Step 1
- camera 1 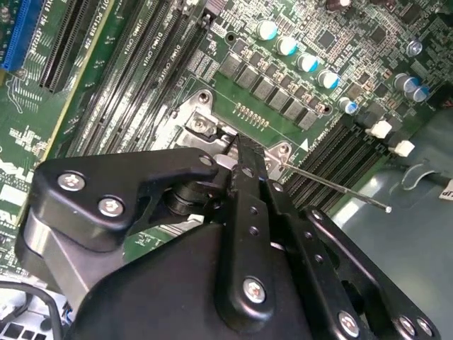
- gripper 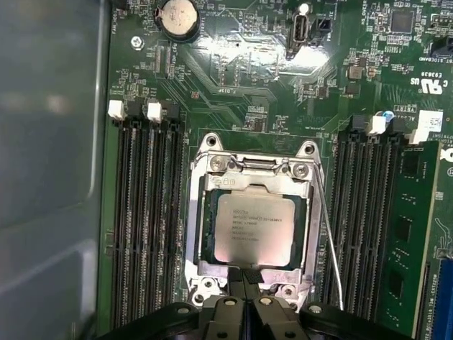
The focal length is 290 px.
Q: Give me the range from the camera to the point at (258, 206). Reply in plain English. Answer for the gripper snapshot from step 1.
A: I'd estimate 160 mm.
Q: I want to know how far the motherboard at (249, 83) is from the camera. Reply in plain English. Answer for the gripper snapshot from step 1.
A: Estimated at 164 mm.
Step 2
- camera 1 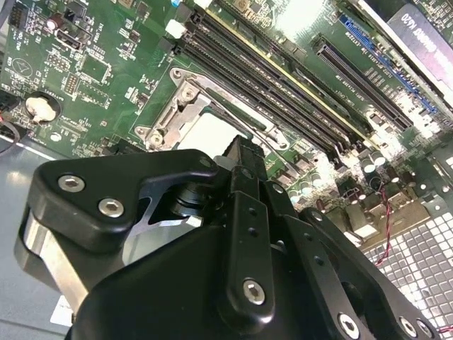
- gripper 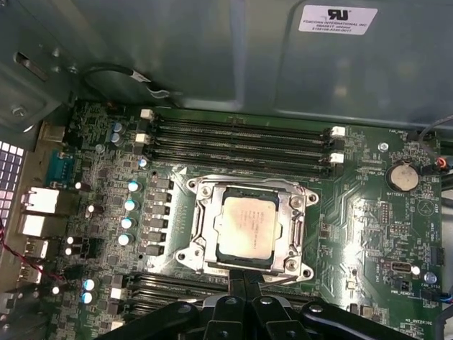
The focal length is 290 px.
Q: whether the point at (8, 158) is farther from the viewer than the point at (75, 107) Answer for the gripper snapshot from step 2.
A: No
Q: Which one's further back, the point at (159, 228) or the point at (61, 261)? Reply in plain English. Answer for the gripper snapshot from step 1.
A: The point at (159, 228) is the more distant one.
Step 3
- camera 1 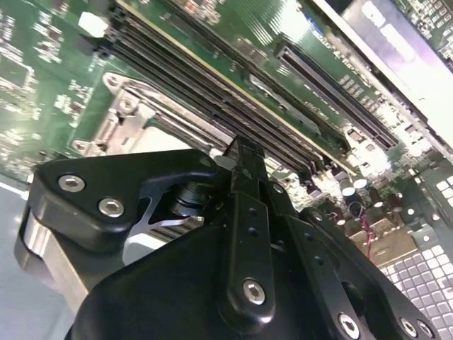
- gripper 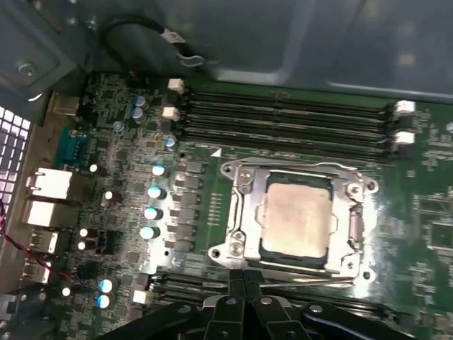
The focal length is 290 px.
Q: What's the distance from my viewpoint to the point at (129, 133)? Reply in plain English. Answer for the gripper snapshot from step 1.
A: About 163 mm.
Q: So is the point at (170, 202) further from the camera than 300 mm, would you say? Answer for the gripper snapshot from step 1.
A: No
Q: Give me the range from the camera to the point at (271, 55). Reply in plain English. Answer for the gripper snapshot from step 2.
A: The camera is 160 mm from the point at (271, 55).
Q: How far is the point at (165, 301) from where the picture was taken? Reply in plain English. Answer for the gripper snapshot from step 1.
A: I'd say 171 mm.
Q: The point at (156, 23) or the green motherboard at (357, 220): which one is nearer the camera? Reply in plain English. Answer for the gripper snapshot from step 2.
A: The nearer one is the point at (156, 23).
